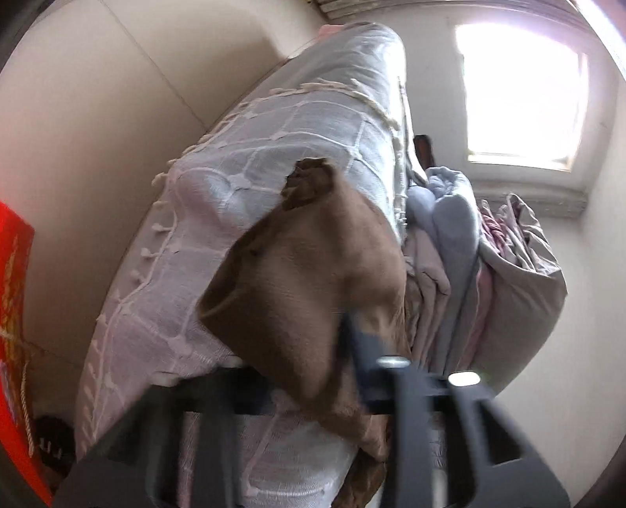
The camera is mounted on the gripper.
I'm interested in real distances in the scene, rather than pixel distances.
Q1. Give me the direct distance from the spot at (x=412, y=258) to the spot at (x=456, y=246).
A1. It comes to 4.7 inches.

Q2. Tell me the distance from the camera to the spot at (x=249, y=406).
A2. 3.0 inches.

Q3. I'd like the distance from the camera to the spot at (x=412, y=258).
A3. It's roughly 17.7 inches from the lens.

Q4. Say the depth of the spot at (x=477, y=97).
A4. 56.5 inches.

